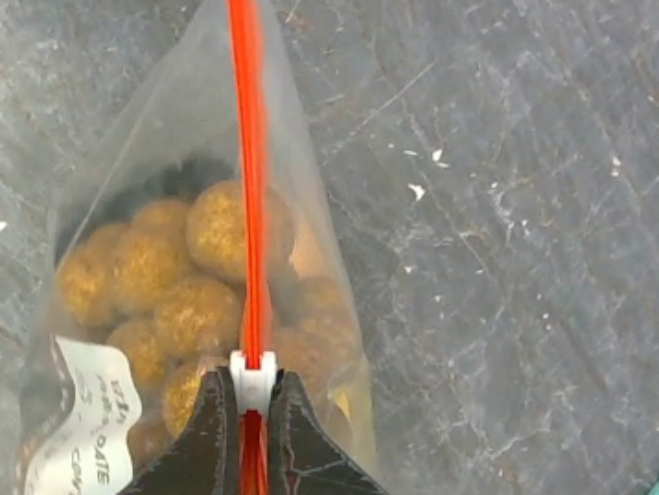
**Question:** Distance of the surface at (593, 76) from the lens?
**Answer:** It's about 478 millimeters away.

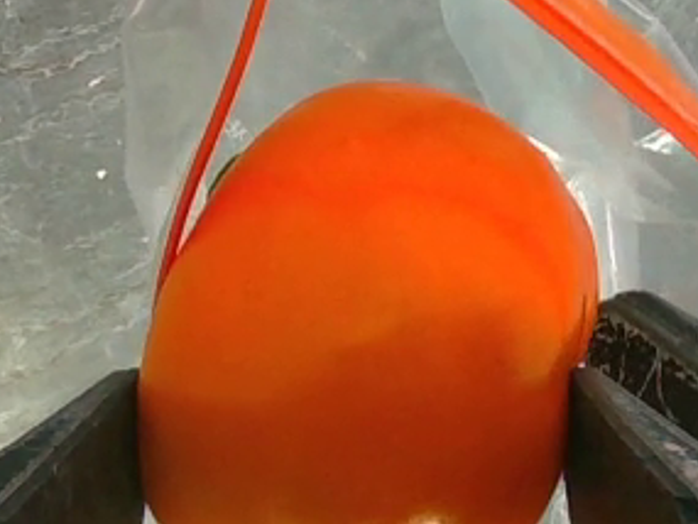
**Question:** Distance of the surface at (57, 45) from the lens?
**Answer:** It's about 268 millimeters away.

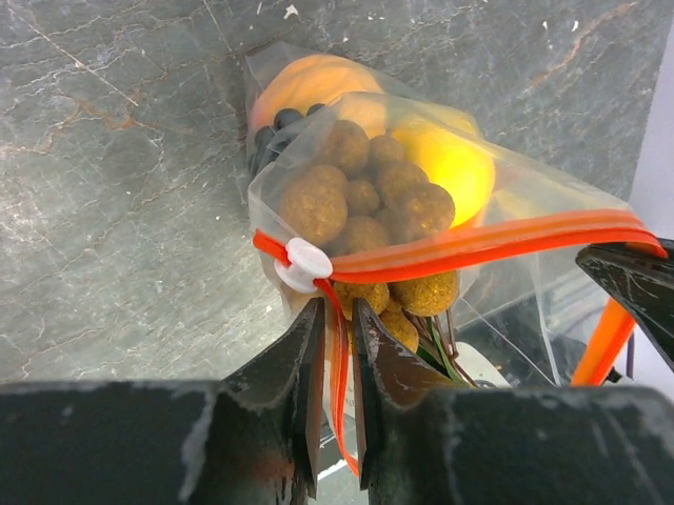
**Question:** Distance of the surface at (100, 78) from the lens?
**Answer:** It's about 244 millimeters away.

